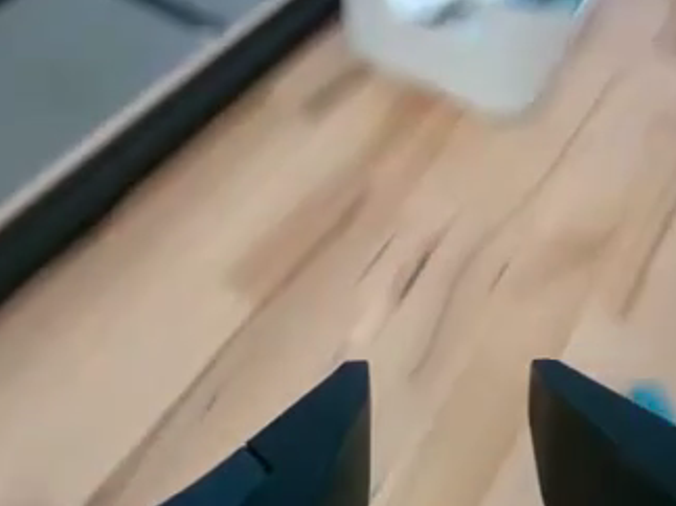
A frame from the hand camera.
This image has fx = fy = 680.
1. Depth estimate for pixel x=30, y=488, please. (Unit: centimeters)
27.2 cm from the camera.
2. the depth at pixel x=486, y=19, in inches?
Somewhere near 13.8 in.
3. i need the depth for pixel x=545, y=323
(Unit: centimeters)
Looks like 32.0 cm.
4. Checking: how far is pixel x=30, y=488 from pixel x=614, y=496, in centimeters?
I'd say 25.8 cm.
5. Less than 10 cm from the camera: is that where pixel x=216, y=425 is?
no
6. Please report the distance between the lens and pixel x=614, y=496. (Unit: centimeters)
That's 7.2 cm.
